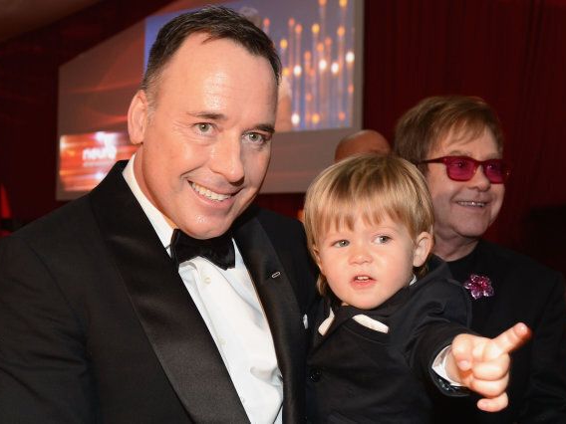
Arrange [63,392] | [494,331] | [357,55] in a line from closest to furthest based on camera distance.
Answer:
1. [63,392]
2. [494,331]
3. [357,55]

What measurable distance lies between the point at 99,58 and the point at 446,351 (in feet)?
33.4

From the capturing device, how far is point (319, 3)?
795 centimetres

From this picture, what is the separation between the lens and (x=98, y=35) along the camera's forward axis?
431 inches

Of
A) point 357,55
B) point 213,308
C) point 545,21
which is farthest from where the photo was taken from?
point 357,55

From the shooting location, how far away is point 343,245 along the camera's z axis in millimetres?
2057

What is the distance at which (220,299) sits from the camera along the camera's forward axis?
200 cm

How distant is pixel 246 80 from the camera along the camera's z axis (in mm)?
1828

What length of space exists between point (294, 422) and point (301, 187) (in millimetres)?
6478

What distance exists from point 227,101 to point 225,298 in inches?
23.0

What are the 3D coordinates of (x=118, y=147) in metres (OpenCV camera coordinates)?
(-2.50, -0.98, 10.42)

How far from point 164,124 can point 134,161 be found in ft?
0.87

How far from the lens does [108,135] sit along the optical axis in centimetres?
1060

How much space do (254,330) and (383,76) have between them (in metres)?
6.04

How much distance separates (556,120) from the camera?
6472 mm

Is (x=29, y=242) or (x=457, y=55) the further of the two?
(x=457, y=55)

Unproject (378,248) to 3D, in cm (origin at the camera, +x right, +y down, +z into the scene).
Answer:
(27, 10, 198)

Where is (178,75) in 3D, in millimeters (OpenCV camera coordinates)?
(-276, -364, 1824)

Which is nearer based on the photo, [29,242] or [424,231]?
[29,242]

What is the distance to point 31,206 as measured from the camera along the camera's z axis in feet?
40.1

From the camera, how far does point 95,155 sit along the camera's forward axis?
10.8 m

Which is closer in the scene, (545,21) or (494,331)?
(494,331)

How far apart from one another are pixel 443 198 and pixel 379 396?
101 centimetres
